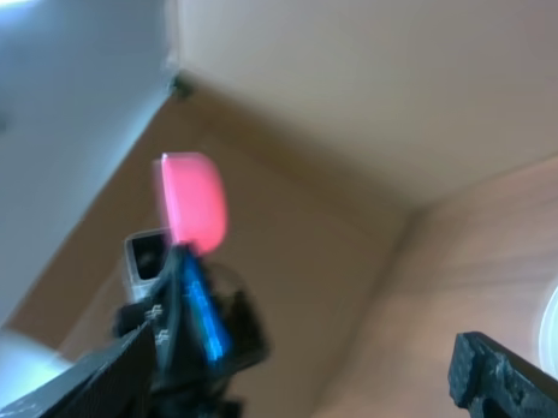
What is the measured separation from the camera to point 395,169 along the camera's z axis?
3.133 feet

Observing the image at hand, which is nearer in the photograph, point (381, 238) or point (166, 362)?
point (166, 362)

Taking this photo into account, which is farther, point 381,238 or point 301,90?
point 381,238

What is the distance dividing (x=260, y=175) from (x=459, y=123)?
1.726 feet

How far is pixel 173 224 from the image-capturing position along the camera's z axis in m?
0.24

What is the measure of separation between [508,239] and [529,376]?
0.64 m

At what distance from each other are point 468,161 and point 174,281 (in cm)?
71.5

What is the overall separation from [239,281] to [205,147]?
36.4 centimetres

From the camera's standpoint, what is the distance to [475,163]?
2.487ft

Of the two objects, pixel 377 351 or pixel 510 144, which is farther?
pixel 377 351

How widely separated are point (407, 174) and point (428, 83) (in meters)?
0.33

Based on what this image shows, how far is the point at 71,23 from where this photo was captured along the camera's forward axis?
8.041ft

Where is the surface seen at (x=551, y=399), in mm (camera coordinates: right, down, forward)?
(44, 31, 59)

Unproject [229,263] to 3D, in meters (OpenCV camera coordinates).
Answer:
(-0.123, 0.137, 0.992)

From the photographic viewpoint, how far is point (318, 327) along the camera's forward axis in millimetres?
986

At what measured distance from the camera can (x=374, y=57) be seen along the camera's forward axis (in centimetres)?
66.3

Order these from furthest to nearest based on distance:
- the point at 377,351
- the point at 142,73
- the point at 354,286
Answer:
the point at 142,73 → the point at 354,286 → the point at 377,351

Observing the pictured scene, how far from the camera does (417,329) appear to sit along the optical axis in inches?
28.36

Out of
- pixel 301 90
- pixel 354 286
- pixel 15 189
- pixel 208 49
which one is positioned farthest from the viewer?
pixel 15 189

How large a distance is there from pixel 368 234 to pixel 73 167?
1943mm

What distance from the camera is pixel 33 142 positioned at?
7.621 ft

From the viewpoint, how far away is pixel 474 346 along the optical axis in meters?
0.09

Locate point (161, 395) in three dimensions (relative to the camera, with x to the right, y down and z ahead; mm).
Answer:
(-75, 121, 258)
